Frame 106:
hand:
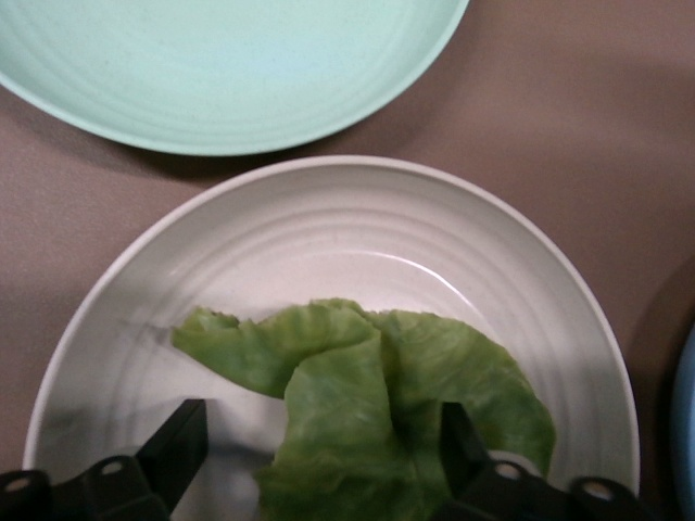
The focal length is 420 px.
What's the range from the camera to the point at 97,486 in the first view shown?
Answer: Approximately 9.9 centimeters.
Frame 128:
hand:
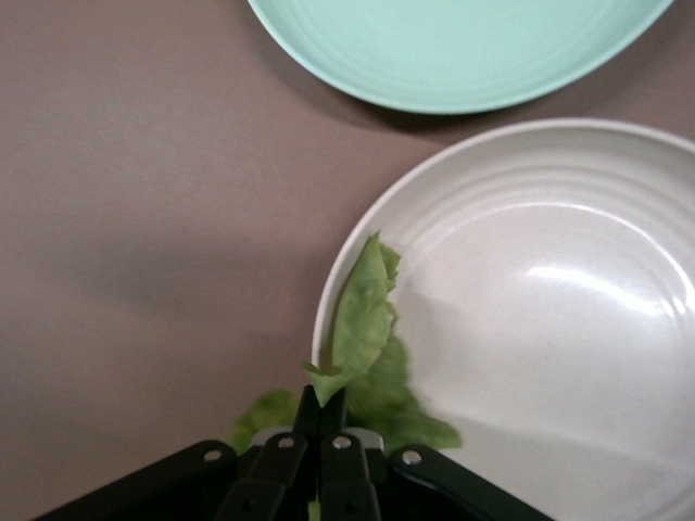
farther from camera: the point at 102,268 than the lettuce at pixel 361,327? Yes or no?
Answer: yes
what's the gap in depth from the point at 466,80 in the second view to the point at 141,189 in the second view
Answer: The point at 141,189 in the second view is 3.9 centimeters farther back.
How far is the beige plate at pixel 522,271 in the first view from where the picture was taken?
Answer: I'd estimate 15.6 centimeters.
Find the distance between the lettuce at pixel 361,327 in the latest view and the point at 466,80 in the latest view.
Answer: Looks like 11.8 centimeters.
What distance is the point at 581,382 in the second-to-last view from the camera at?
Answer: About 15.4 centimeters.
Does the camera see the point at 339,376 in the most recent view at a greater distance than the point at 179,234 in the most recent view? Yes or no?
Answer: no
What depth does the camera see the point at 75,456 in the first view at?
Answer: It's 13.1 centimeters away.
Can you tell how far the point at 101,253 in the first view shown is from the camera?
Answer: Roughly 15.1 centimeters from the viewpoint.
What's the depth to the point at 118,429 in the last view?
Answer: It's about 22.8 centimeters away.
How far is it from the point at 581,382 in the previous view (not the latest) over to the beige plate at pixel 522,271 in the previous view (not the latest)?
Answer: That's roughly 4.6 centimeters.
